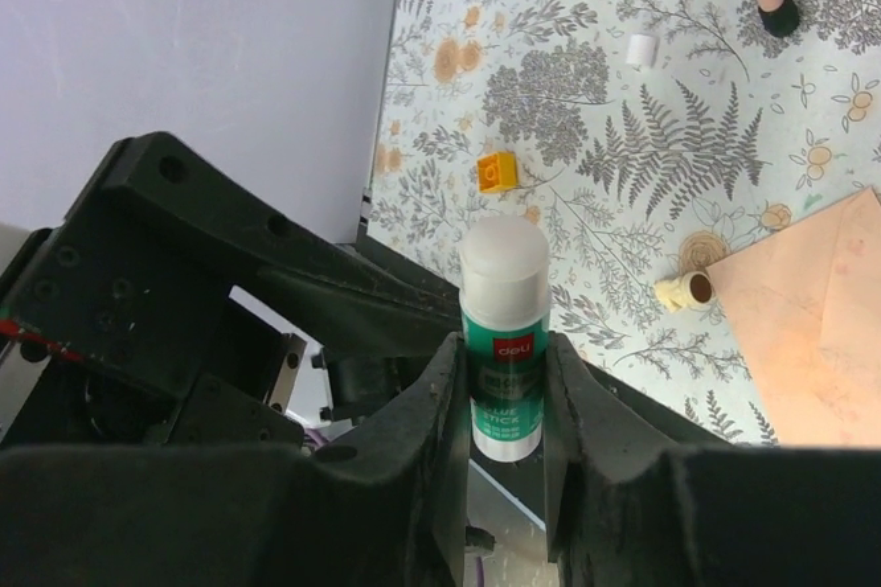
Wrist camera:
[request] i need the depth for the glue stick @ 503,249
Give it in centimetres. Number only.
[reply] 11
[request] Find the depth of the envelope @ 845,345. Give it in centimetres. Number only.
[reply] 33
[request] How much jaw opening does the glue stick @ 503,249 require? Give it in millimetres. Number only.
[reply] 17
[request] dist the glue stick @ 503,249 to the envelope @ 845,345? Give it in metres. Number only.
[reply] 0.30
